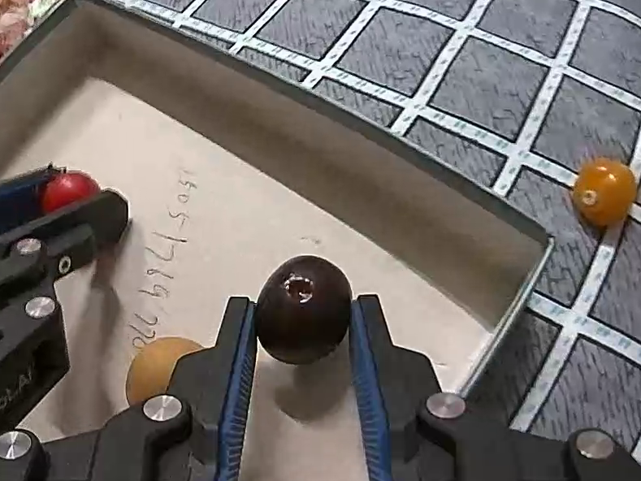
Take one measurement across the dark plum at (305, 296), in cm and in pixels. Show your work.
Actual size: about 2.7 cm
Edges: (292, 364), (314, 256)
Size in the image = sqrt((314 - 292)^2 + (364 - 256)^2) = 110 px
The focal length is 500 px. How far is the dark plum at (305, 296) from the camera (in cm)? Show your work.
Distance from the camera = focal length * actual size / size in the image = 500 * 2.7 / 110 = 12.3 cm
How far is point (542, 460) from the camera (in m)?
0.063
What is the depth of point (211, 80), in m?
0.167
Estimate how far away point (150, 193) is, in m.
0.172
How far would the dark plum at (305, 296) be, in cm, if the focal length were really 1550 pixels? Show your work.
Distance from the camera = focal length * actual size / size in the image = 1550 * 2.7 / 110 = 38.0 cm
